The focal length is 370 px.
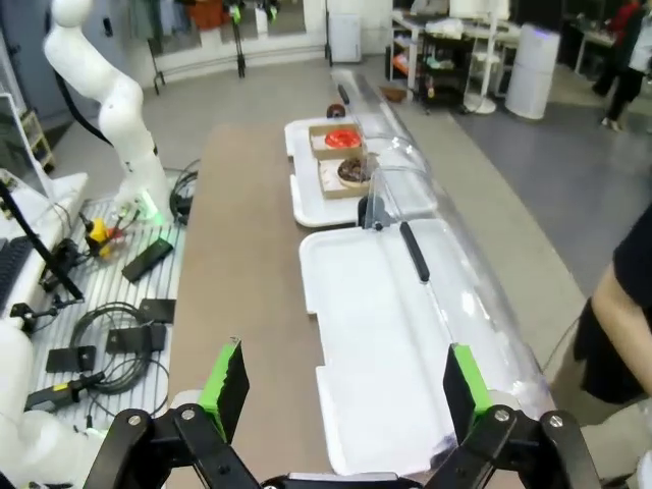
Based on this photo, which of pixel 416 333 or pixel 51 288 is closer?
pixel 416 333

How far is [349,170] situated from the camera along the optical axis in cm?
84.4

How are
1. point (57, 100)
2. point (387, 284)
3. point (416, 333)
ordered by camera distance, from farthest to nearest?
point (57, 100) → point (387, 284) → point (416, 333)

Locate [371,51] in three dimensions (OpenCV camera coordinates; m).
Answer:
(0.534, -2.389, 3.907)

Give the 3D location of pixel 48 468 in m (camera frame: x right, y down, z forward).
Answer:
(-0.374, 0.290, 0.329)

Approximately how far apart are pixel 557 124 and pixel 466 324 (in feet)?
11.301

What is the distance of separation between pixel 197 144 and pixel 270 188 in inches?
84.92

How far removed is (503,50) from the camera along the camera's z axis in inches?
109.01

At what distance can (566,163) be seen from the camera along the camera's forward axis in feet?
7.922

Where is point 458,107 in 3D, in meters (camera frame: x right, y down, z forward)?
(1.165, -1.276, 2.924)

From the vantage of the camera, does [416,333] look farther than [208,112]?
No

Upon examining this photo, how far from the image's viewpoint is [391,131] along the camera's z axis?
69.6 cm

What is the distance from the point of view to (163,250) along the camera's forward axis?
3.043 ft

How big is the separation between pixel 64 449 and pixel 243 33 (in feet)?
13.898

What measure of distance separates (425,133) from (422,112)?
0.384 m

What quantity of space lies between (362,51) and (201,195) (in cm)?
380.6

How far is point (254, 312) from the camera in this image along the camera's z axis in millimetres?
626

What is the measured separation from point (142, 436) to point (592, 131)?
4.001 metres

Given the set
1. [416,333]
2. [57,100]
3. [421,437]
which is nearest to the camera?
[421,437]

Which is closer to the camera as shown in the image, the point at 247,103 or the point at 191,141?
the point at 191,141

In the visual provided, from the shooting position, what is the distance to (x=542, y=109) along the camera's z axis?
9.203ft

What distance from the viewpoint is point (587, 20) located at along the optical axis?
323.3 centimetres

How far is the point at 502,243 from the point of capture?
1.903 meters
